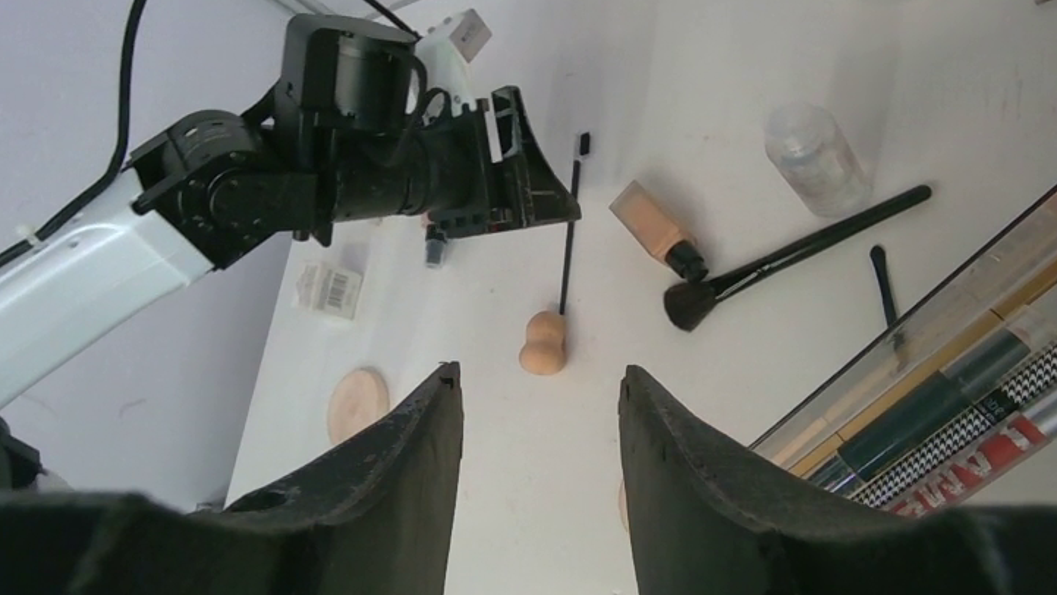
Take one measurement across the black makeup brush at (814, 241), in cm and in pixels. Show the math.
Real span ~ 18.6 cm
Opposite edges: (669, 314), (926, 186)
Span in the image = sqrt((926 - 669)**2 + (314 - 186)**2) = 287 px
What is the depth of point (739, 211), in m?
0.476
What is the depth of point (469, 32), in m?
0.448
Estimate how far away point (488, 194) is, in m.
0.437
